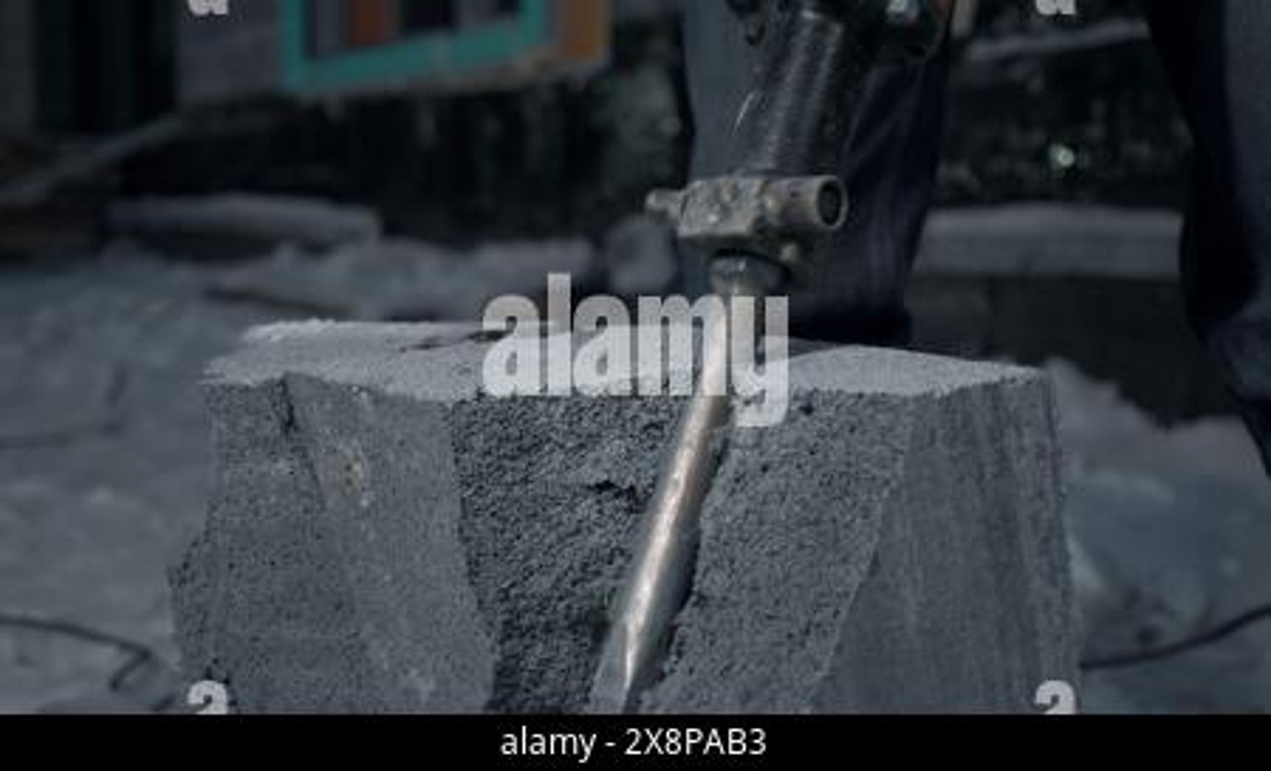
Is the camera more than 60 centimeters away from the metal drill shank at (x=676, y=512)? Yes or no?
yes
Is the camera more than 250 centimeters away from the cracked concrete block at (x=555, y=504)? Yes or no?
no
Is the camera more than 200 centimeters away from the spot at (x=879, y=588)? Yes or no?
no
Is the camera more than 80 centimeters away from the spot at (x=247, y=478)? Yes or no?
yes
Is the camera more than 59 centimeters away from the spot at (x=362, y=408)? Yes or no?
yes
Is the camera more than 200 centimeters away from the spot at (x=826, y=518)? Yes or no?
no
